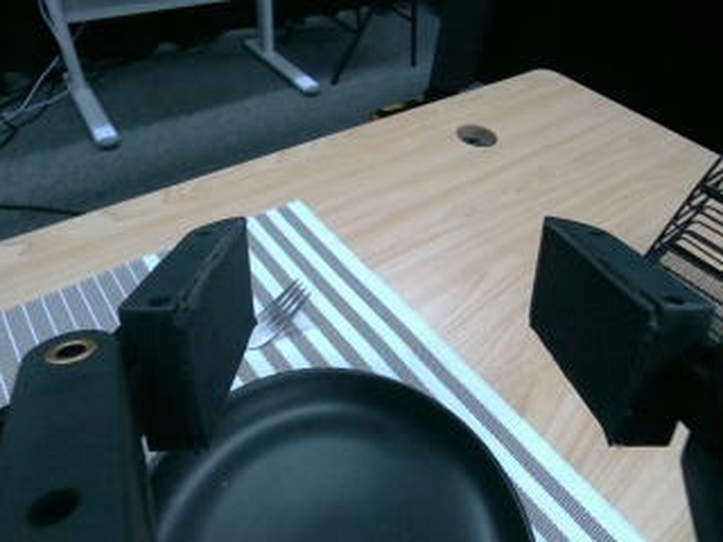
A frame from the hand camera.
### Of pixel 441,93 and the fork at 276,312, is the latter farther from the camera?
No

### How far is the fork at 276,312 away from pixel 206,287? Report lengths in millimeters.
296 mm

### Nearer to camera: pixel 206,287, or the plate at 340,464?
Pixel 206,287

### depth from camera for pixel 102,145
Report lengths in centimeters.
156.9 cm

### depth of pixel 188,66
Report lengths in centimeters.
200.5 cm

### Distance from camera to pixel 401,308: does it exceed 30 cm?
Yes

